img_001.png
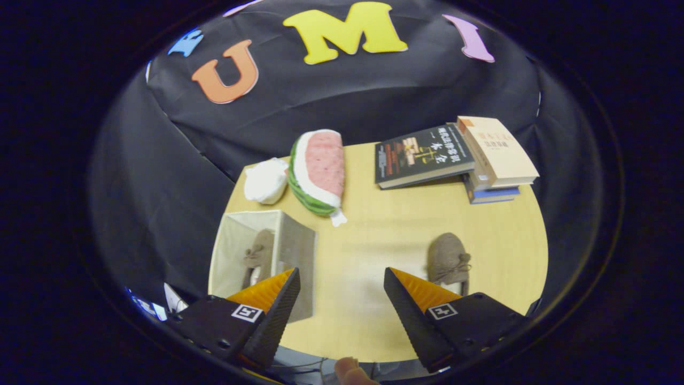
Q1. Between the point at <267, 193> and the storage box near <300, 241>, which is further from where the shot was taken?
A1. the point at <267, 193>

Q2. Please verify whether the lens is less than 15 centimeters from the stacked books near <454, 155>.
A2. no

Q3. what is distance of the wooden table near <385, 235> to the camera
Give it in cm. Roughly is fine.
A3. 39 centimeters

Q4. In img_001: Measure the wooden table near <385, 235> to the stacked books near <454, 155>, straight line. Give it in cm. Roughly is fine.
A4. 28 centimeters

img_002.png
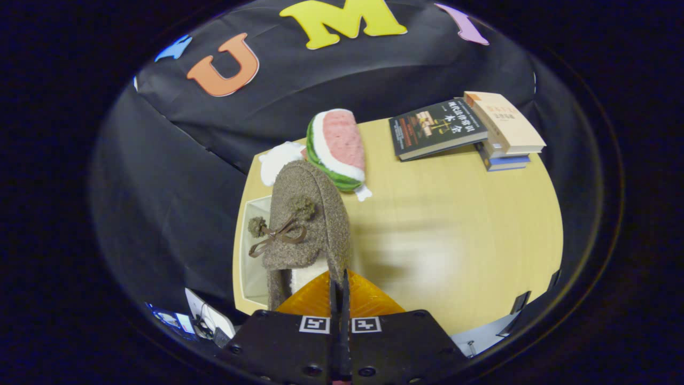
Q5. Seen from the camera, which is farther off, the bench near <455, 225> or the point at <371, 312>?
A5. the bench near <455, 225>

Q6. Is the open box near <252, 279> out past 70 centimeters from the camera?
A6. no

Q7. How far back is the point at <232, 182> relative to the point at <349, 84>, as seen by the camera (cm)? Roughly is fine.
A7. 38 centimeters

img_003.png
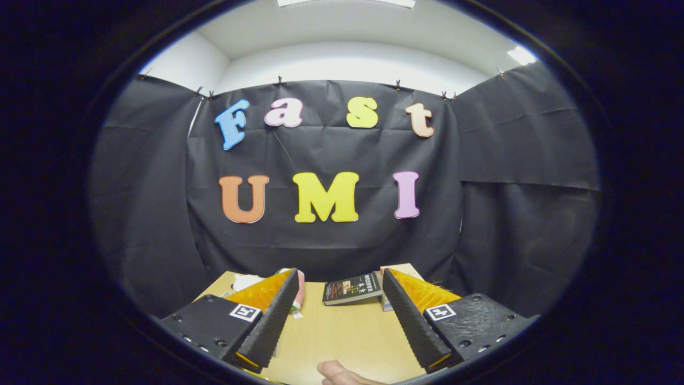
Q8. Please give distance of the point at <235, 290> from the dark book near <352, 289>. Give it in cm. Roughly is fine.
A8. 54 centimeters

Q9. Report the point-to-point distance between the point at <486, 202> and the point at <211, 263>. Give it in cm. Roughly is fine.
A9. 184 centimeters

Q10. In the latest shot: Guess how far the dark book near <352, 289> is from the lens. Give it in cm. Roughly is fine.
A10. 65 centimeters

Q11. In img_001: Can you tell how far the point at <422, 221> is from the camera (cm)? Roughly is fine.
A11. 39 centimeters

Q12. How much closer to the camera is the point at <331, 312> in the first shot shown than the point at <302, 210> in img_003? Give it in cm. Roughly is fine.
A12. 60 centimeters

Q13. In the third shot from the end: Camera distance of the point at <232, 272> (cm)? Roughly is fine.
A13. 33 centimeters

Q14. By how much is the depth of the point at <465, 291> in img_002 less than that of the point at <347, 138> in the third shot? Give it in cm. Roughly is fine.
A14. 65 centimeters

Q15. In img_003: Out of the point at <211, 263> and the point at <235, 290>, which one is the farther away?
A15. the point at <211, 263>

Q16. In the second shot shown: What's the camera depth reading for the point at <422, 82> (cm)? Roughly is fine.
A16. 47 centimeters

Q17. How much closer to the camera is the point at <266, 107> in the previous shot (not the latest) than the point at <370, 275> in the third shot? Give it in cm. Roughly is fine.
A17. 15 centimeters

